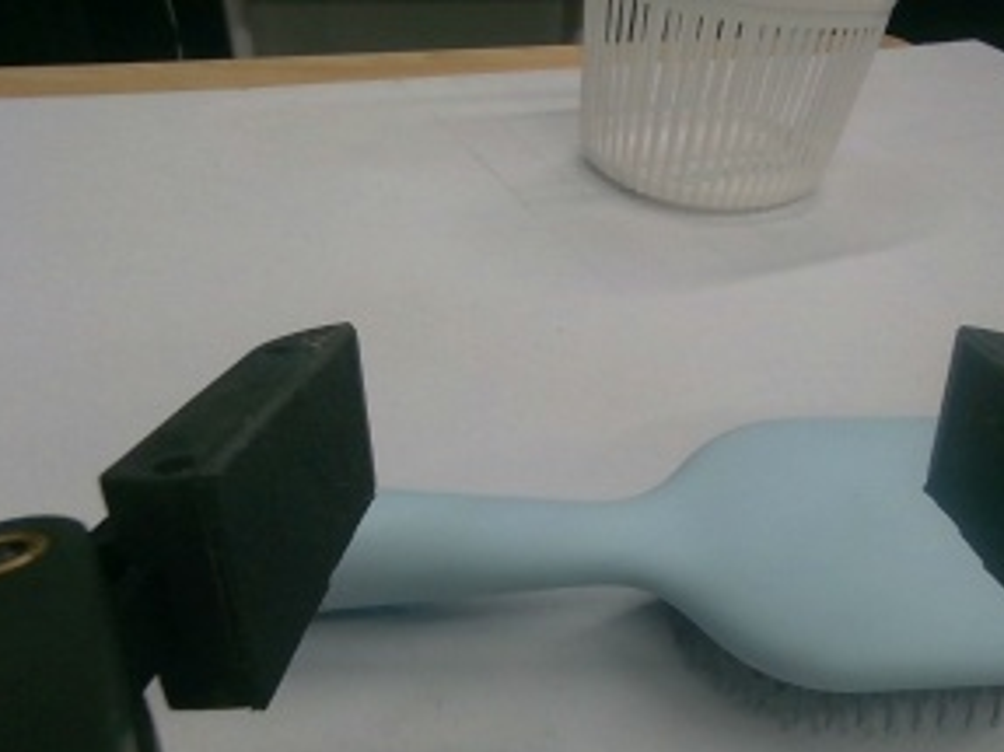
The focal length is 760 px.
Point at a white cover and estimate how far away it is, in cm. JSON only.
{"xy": [138, 225], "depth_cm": 27.2}
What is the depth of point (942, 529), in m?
0.165
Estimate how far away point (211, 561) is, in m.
0.068
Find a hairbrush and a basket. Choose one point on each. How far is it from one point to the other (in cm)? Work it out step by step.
Hairbrush: pixel (750, 540), depth ≈ 16.0 cm
Basket: pixel (729, 96), depth ≈ 30.7 cm
Gap in the image plane ≈ 15.8 cm
Depth gap = 30.7 - 16.0 = 14.7 cm
Total distance = √(gap in the image plane² + depth gap²) = √(15.8² + 14.7²) = 21.6 cm
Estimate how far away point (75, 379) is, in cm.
21.0
